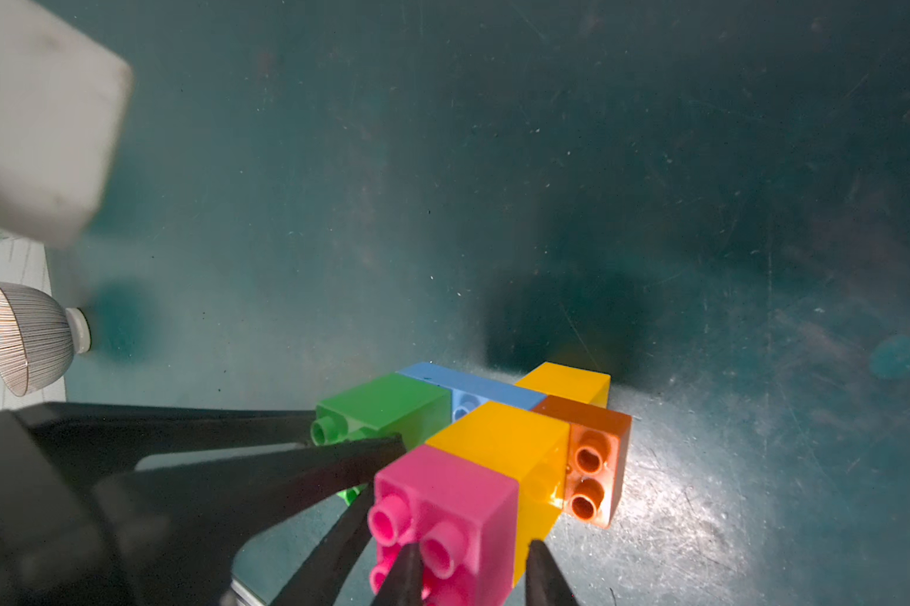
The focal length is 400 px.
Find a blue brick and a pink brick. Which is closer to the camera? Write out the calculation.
Blue brick: pixel (473, 389), depth ~ 15.2 cm
Pink brick: pixel (445, 501), depth ~ 8.6 cm
Compare the depths: 8.6 < 15.2
Answer: pink brick
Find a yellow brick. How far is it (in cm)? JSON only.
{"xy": [512, 440], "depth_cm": 11.2}
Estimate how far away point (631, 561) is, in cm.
18.8
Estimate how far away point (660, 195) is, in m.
0.158
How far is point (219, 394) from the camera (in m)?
0.332
